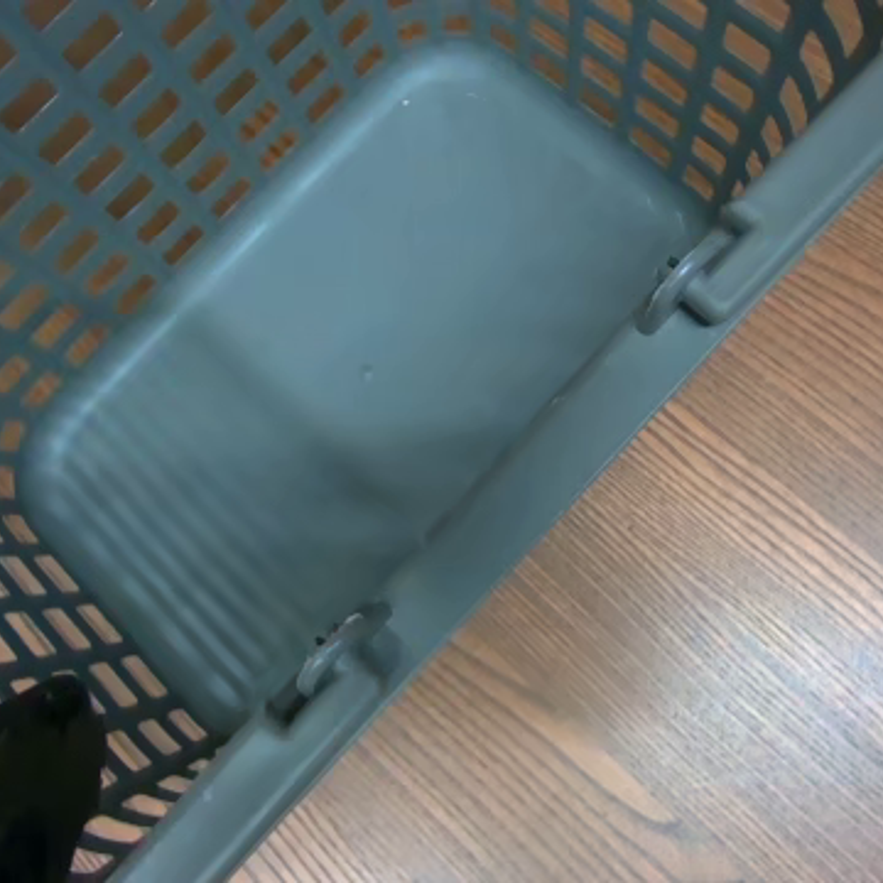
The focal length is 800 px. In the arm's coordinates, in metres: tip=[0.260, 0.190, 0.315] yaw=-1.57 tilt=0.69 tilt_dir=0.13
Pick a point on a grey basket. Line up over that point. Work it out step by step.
Grey basket: pixel (221, 293)
Spot straight below the gripper: (558, 654)
Offset right in the picture: about -0.188 m
Offset up in the picture: about 0.195 m
Picture right, in the arm's axes = (cos(yaw), sin(yaw)) = (cos(-1.57), sin(-1.57)) = (0.001, -1.000)
Picture up, in the arm's axes = (-sin(yaw), cos(yaw)) = (1.000, 0.001)
Move = offset right * picture right + offset up * picture up = -0.188 * (0.001, -1.000) + 0.195 * (1.000, 0.001) = (0.195, 0.188) m
Target = tip + move = (0.260, 0.190) + (0.195, 0.188) = (0.455, 0.378) m
Length of the move = sqrt(0.195^2 + 0.188^2) = 0.271 m
Lined up before the move (within 0.02 m)? 0.271 >= 0.02, so no
